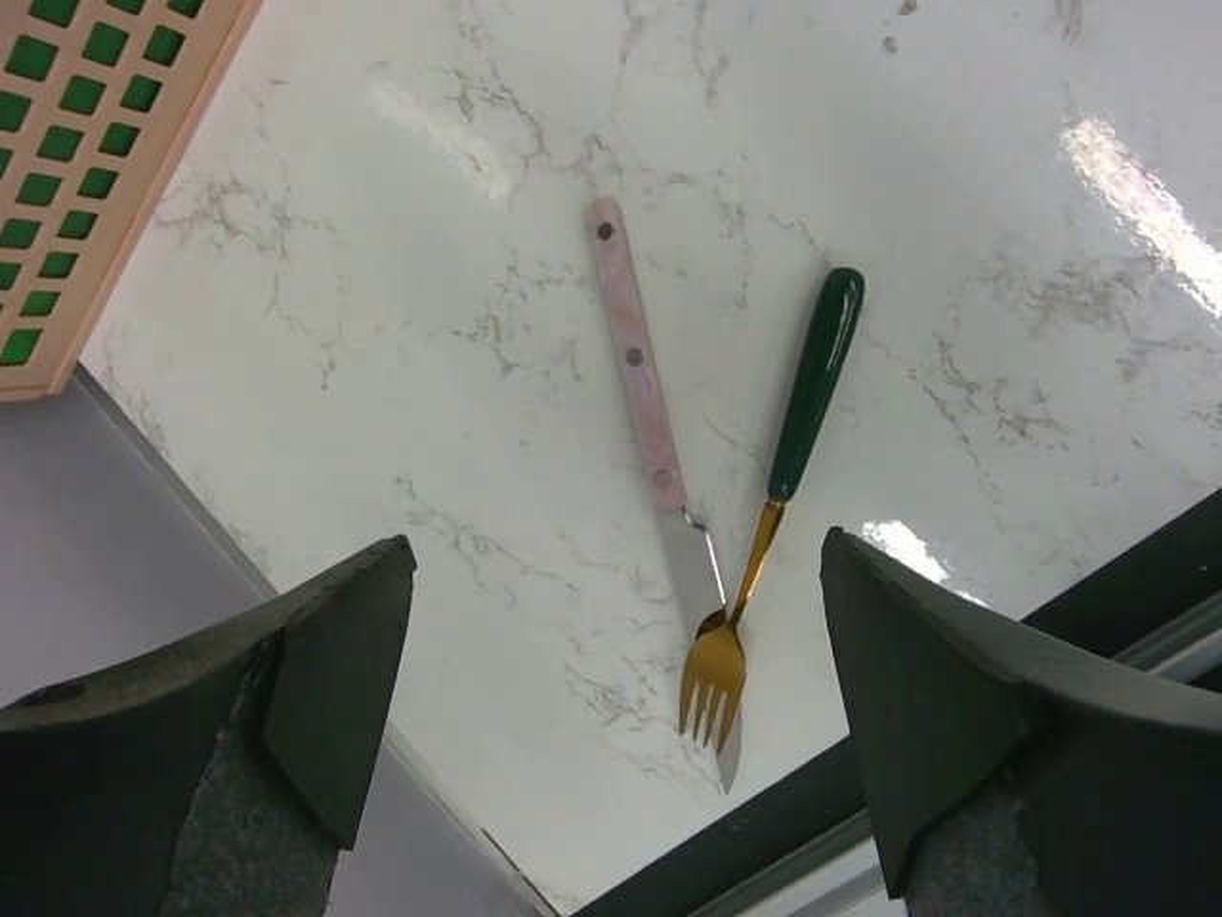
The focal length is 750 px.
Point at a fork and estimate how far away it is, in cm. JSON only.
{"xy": [715, 669], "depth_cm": 28.7}
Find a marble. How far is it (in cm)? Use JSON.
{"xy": [354, 335], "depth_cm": 31.0}
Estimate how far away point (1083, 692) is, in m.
0.07
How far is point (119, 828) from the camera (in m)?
0.06
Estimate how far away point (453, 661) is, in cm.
32.9
